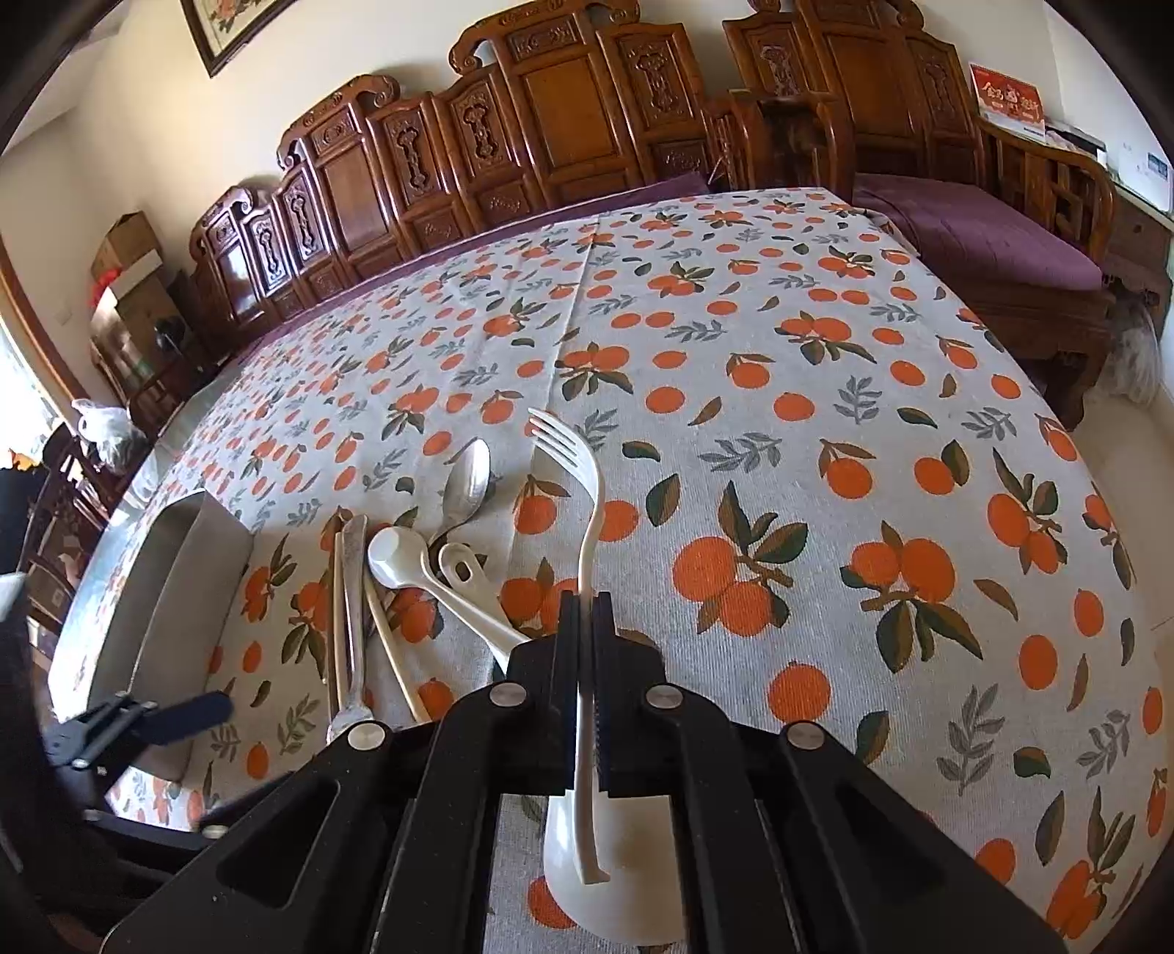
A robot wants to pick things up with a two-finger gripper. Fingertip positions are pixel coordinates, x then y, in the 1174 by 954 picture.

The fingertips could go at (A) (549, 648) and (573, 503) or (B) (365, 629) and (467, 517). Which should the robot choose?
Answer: B

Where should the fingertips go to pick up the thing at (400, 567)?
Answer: [[412, 621], [471, 529]]

